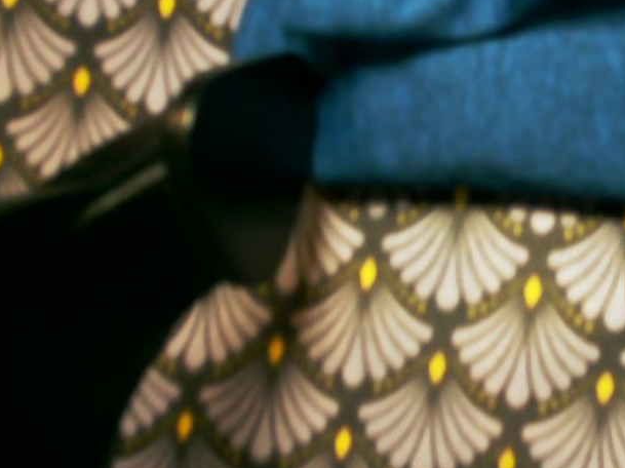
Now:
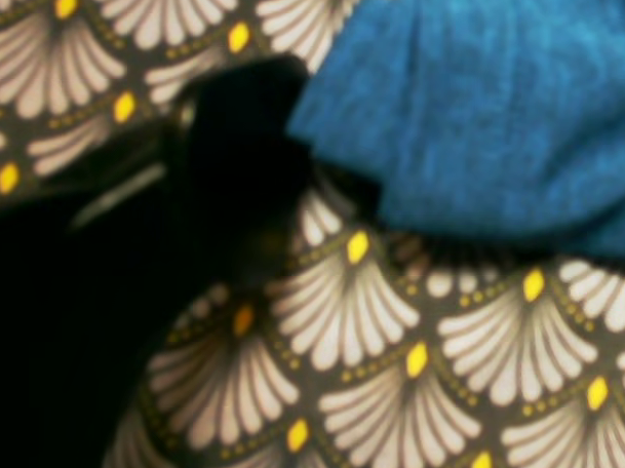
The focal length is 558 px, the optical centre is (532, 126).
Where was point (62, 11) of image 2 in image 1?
[8, 0]
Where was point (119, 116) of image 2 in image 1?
[79, 89]
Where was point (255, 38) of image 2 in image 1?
[181, 2]
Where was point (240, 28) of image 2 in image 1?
out of view
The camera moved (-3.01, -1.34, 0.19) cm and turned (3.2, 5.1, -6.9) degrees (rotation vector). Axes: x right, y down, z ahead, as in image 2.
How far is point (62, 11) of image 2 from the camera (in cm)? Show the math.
In image 1: (8, 0)
Lens distortion: too large to triangulate
Depth by eye: about 12.6 cm
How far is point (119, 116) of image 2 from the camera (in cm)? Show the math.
In image 1: (79, 89)
Lens distortion: small
Without the rotation = (79, 89) rotated by (-3.2, -5.1, 6.9) degrees = (-1, 57)
Disparity in x = -1 - 119 = -120 px
Pixels from centre = -1 - 532 = -533 px
Depth = (focal length * move right - pixels from centre * move ahead) / disparity = (558 * (-3.01) - (-533) * 0.19) / (-120) = (-1679.58 - (-101.27)) / (-120) = -1578.31 / (-120) = 13.2 cm
